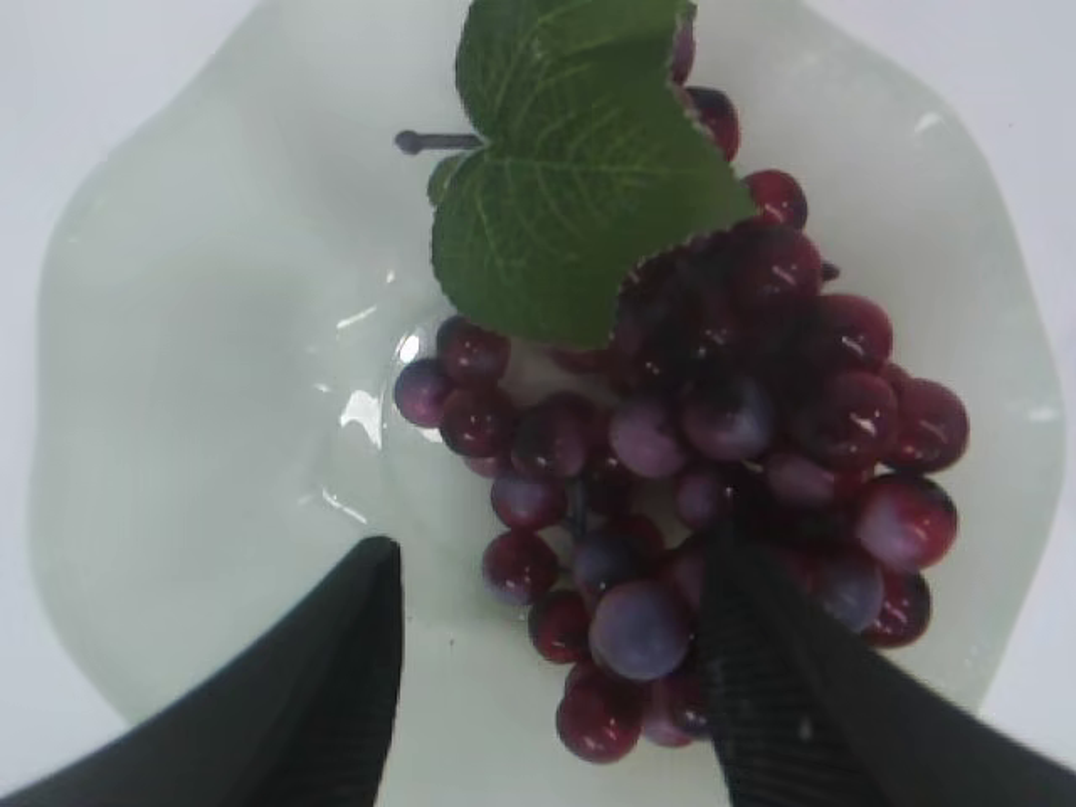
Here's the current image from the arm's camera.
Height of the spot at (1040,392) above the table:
0.0 cm
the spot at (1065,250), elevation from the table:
0.0 cm
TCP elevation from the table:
11.4 cm
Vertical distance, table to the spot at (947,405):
8.5 cm
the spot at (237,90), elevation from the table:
6.0 cm
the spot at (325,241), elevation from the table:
2.4 cm
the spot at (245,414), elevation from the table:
2.7 cm
